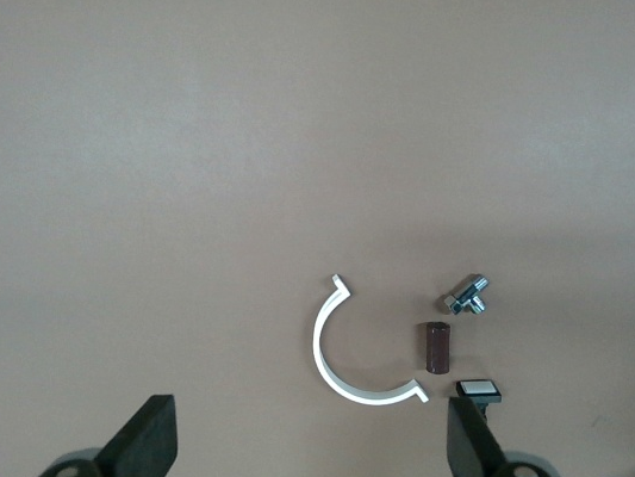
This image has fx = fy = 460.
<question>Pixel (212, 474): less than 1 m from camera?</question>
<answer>Yes</answer>
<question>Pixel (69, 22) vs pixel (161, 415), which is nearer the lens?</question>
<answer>Pixel (161, 415)</answer>
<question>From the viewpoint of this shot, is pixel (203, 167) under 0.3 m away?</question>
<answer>No</answer>
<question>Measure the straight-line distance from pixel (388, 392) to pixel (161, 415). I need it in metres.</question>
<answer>~0.502 m</answer>
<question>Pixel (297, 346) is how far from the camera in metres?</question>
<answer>~0.598 m</answer>
